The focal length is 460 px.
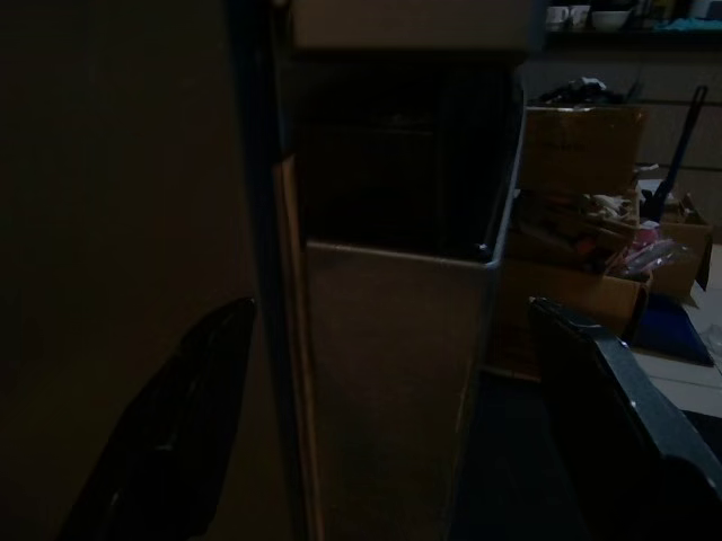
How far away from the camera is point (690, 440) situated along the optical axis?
64 mm

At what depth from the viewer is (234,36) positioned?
10.9cm

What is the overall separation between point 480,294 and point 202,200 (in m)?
0.08

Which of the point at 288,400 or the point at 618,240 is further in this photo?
the point at 618,240

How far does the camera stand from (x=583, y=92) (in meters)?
0.95

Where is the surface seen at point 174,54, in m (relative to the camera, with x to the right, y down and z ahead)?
(-0.048, -0.054, 0.115)

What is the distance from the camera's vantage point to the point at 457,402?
14.2cm

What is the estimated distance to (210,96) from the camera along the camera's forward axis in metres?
0.12

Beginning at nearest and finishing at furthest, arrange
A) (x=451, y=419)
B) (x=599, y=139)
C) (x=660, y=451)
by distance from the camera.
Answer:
(x=660, y=451) → (x=451, y=419) → (x=599, y=139)

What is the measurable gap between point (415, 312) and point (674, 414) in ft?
0.23

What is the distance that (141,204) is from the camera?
5.49 inches

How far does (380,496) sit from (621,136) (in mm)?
925

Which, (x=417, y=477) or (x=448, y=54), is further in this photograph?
(x=417, y=477)

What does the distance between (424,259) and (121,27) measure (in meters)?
0.10

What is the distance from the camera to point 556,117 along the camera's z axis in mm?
899

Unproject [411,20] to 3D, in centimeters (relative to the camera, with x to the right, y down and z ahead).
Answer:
(1.0, -5.5, 10.1)

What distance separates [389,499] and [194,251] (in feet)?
0.39

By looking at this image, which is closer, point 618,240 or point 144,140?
point 144,140

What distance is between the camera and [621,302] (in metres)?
1.01

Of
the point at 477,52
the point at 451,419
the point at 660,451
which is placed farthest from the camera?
the point at 451,419

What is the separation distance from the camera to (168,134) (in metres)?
0.12

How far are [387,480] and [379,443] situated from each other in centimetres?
1.9

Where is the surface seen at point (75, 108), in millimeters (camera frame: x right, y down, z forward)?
(-85, -46, 132)
